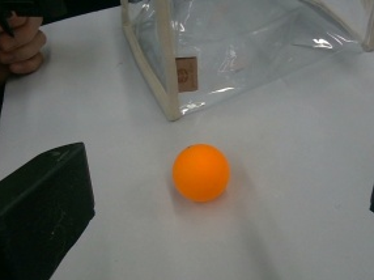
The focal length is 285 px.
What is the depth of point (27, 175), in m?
0.068
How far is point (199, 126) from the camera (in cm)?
25.8
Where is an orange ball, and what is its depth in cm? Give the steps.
Position in the image: (200, 173)
Edges: (201, 144), (201, 202)
Apparent span = 202 - 144 = 58 px
Real span ~ 3.9 cm
Depth = focal length * real span / apparent span = 285 * 3.9 / 58 = 19.2 cm
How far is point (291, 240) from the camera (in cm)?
18.6
